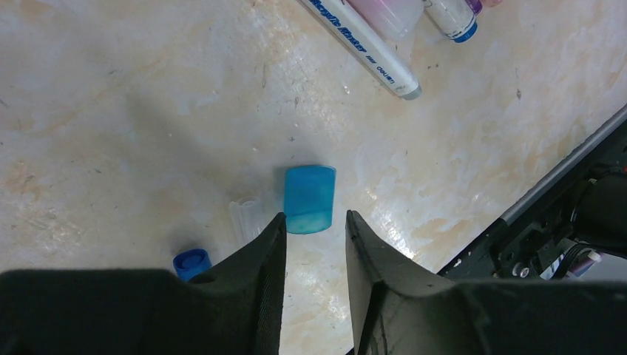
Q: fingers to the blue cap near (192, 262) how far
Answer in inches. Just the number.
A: 2.4
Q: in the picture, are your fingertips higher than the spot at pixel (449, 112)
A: no
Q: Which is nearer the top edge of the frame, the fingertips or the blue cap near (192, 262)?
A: the fingertips
